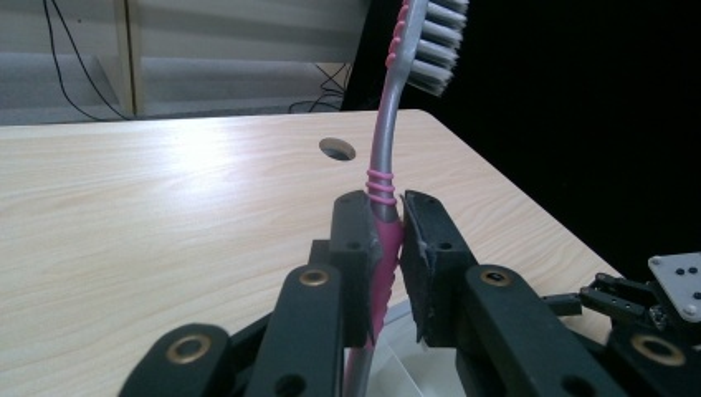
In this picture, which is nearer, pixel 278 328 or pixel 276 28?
pixel 278 328

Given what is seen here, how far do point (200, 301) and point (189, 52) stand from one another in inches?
51.37

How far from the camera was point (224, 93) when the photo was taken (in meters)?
1.607

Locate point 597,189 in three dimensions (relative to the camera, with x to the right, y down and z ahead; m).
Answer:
(0.536, -0.021, 0.774)

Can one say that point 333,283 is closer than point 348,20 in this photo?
Yes

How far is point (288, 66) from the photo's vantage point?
1.975m

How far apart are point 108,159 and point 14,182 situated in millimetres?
67

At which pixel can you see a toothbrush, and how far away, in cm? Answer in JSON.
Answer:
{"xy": [386, 177], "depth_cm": 9.6}

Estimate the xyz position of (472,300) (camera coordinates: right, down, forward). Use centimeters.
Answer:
(2.3, 1.9, 6.7)

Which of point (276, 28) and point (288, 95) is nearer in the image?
point (276, 28)

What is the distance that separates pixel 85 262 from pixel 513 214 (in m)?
0.456

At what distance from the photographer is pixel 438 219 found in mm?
90

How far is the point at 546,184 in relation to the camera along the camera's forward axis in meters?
0.847

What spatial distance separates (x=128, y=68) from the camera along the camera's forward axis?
48.64 inches

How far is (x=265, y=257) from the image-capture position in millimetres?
300

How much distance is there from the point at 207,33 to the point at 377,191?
1.437 m

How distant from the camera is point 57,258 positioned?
246mm

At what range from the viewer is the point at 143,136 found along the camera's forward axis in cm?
36.0
